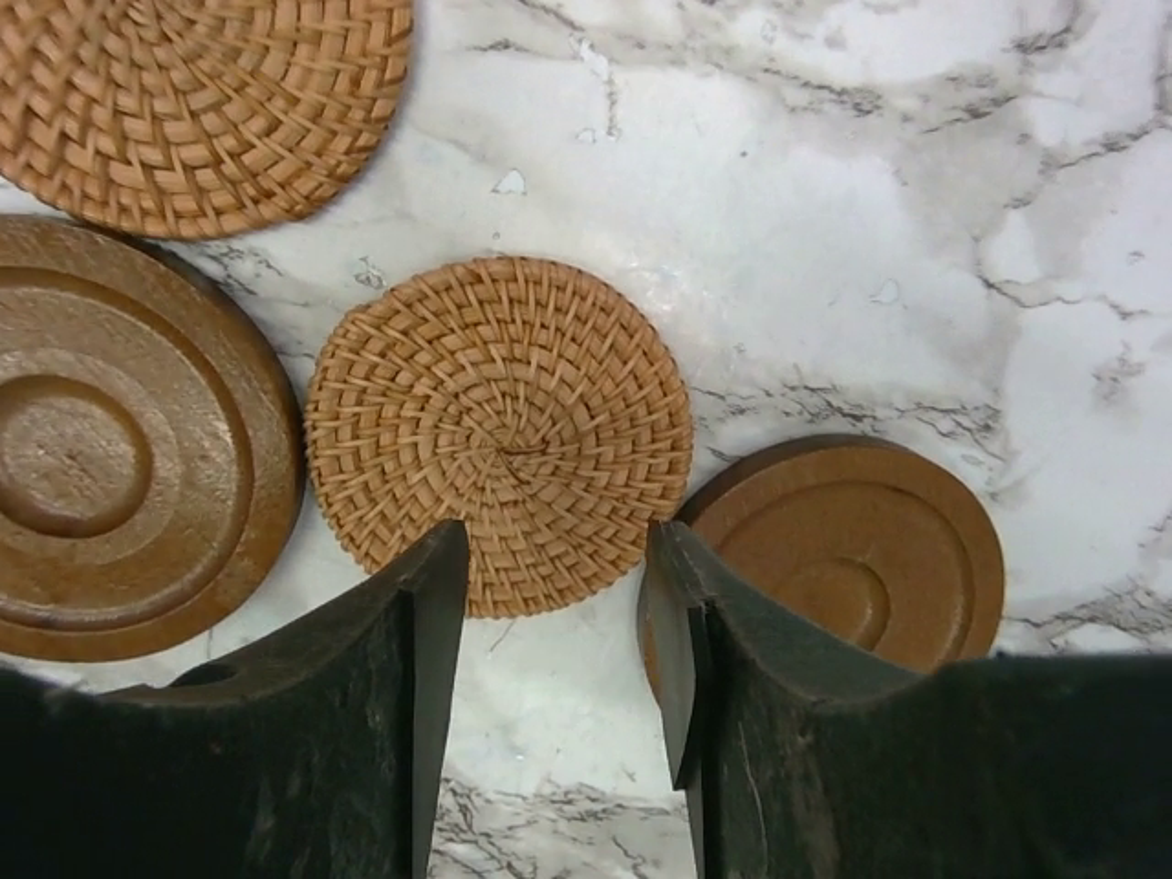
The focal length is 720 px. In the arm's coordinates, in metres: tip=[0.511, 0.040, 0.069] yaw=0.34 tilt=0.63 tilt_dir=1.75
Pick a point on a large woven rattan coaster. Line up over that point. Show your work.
Large woven rattan coaster: pixel (502, 394)
Spot straight below the gripper: (542, 473)
Gap right in the picture ≈ -0.009 m
Gap up in the picture ≈ 0.021 m
Picture right, in the arm's axes = (cos(yaw), sin(yaw)) = (cos(0.34), sin(0.34)) = (0.943, 0.333)
Picture up, in the arm's axes = (-sin(yaw), cos(yaw)) = (-0.333, 0.943)
Move = gap right × picture right + gap up × picture up = -0.009 × (0.943, 0.333) + 0.021 × (-0.333, 0.943) = (-0.015, 0.017) m
Target = tip + move = (0.511, 0.040) + (-0.015, 0.017) = (0.496, 0.057) m
Distance to move = √((-0.015)² + 0.017²) = 0.023 m
Already lined up (within 0.02 m)? 0.023 ≥ 0.02, so no
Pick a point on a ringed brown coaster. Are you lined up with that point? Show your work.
Ringed brown coaster: pixel (152, 456)
Spot straight below the gripper: (542, 473)
Gap right in the picture ≈ -0.094 m
Gap up in the picture ≈ 0.009 m
Picture right, in the arm's axes = (cos(yaw), sin(yaw)) = (cos(0.34), sin(0.34)) = (0.943, 0.333)
Picture up, in the arm's axes = (-sin(yaw), cos(yaw)) = (-0.333, 0.943)
Move = gap right × picture right + gap up × picture up = -0.094 × (0.943, 0.333) + 0.009 × (-0.333, 0.943) = (-0.092, -0.023) m
Target = tip + move = (0.511, 0.040) + (-0.092, -0.023) = (0.419, 0.017) m
Distance to move = √((-0.092)² + (-0.023)²) = 0.095 m
Lined up (within 0.02 m)? 0.095 ≥ 0.02, so no
